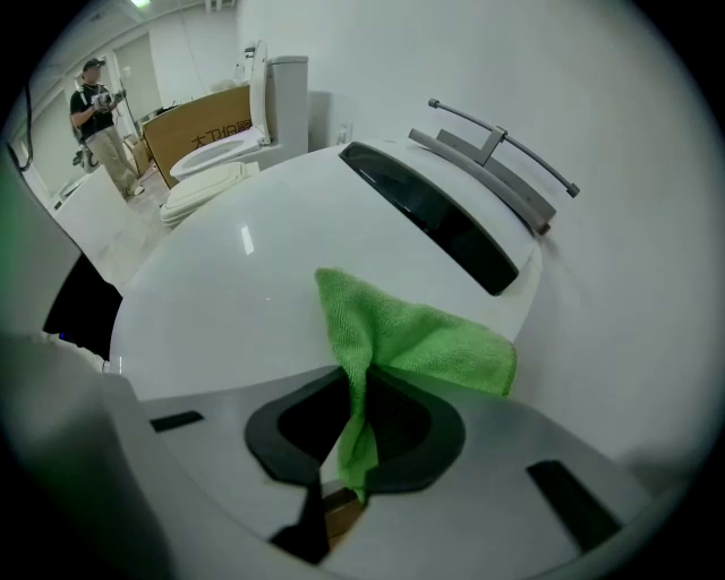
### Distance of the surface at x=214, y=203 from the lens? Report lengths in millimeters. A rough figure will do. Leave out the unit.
198

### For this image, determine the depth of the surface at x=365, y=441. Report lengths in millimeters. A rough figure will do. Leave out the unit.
94

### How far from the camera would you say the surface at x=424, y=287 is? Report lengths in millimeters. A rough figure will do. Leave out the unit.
138

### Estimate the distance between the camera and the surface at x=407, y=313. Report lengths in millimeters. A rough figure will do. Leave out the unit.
114

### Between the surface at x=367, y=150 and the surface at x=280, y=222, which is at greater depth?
surface at x=367, y=150

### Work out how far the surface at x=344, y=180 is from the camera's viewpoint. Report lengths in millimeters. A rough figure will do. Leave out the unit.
203

